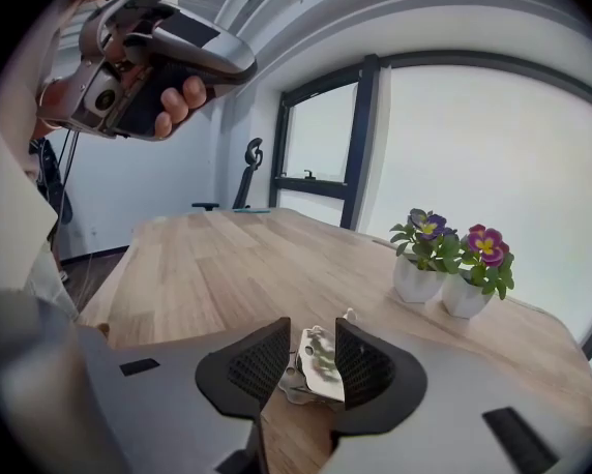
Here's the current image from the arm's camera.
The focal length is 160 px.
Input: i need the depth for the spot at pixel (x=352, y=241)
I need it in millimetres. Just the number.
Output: 482
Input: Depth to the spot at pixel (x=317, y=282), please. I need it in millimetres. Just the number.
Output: 263
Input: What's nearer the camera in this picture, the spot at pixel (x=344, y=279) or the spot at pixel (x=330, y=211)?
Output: spot at pixel (x=344, y=279)
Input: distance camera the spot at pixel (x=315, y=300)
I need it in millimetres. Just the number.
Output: 218
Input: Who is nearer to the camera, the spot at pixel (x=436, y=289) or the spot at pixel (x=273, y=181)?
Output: spot at pixel (x=436, y=289)
